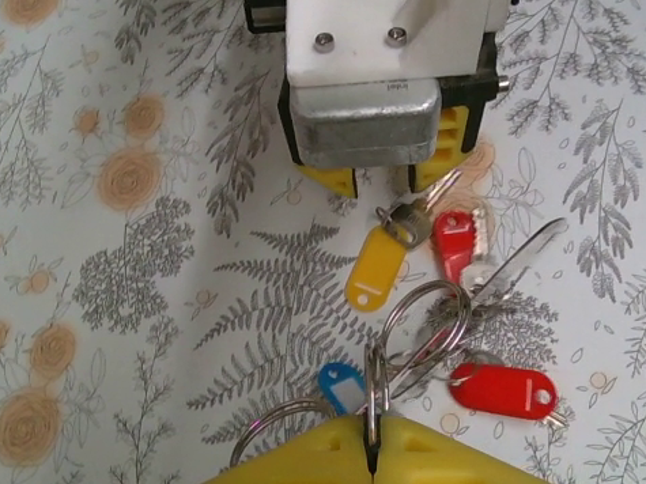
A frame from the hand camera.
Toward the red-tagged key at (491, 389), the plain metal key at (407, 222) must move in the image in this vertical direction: down.
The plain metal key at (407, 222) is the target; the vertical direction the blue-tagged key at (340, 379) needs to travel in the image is up.
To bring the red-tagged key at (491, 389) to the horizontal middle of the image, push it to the left.
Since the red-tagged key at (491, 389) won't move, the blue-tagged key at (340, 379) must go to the right in the image to meet it.
